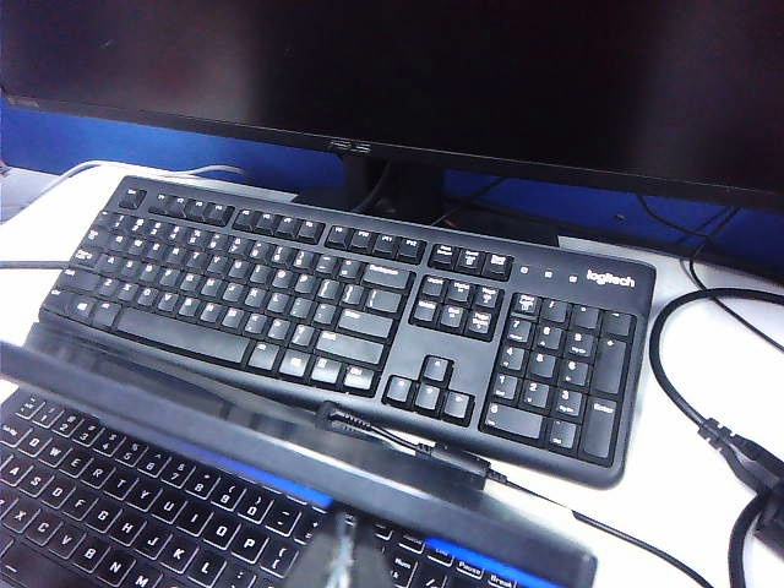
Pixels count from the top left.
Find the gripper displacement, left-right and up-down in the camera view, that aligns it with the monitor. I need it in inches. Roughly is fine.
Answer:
right: 5, up: 1
